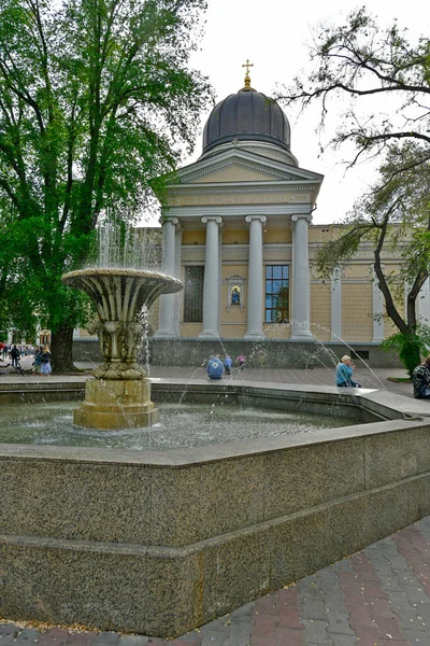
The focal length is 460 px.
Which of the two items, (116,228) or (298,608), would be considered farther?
(116,228)

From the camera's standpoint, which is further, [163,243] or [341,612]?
[163,243]

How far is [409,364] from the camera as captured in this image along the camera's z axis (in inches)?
742

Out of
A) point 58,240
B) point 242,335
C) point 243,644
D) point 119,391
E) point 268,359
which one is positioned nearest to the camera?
point 243,644

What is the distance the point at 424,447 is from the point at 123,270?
3.72 meters

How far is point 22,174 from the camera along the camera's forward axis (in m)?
16.5

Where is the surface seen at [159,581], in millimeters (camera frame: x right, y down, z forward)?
(-301, 1407, 2500)

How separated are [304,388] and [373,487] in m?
3.74

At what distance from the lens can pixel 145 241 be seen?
33.0 metres

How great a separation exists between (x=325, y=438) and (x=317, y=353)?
82.9 feet

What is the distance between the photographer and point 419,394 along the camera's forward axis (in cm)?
713

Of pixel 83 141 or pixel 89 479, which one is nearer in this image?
pixel 89 479

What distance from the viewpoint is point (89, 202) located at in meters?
16.7

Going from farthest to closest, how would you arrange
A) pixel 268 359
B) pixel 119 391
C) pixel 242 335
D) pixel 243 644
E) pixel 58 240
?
1. pixel 242 335
2. pixel 268 359
3. pixel 58 240
4. pixel 119 391
5. pixel 243 644

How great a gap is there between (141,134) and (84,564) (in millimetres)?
17728

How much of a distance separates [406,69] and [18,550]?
13.5 meters

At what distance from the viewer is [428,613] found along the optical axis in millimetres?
2770

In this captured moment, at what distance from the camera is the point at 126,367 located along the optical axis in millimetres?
5816

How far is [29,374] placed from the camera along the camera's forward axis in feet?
62.3

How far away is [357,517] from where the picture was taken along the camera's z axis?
142 inches

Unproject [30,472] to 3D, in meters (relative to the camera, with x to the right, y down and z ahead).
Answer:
(-1.06, 0.86, 2.65)

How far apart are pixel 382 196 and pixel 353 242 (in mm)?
3267

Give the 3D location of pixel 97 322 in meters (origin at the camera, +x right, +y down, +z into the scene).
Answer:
(-1.54, -0.01, 6.02)
